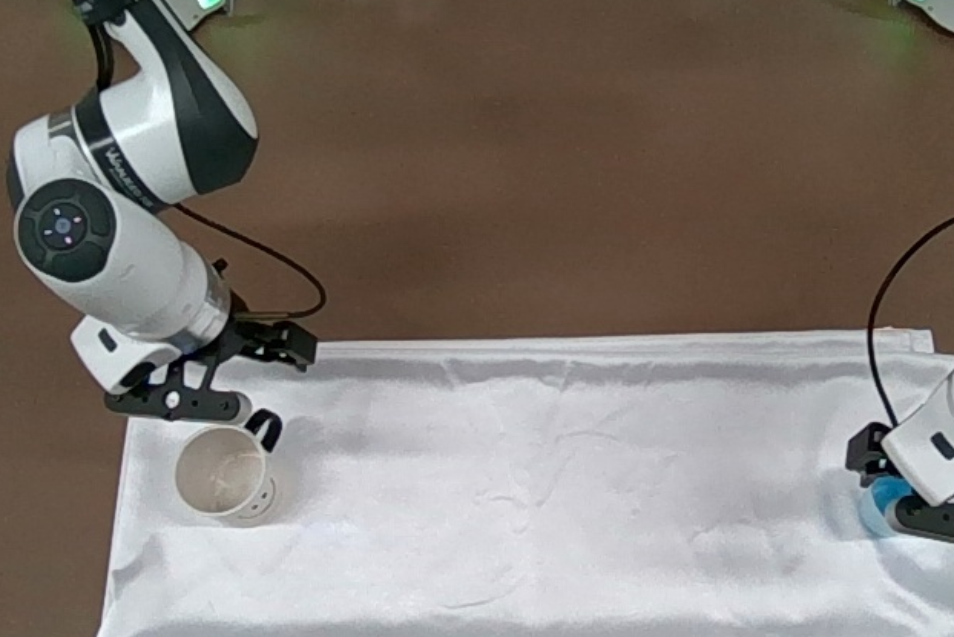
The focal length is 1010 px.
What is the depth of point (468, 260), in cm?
116.6
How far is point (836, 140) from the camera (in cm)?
120.7
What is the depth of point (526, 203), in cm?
118.7
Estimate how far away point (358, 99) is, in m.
1.242
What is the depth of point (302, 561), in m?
1.049
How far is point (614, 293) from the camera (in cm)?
114.6
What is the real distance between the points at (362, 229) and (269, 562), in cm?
39.4
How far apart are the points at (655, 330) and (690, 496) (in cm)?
19.0
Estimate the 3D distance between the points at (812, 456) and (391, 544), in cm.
45.0
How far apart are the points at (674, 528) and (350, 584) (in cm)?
34.0
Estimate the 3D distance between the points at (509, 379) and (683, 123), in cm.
38.5
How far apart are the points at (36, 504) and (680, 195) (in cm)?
78.8
